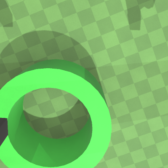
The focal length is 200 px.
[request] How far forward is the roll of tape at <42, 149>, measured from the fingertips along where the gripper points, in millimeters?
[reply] Something like 76 mm.
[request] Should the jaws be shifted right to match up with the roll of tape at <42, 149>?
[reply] no
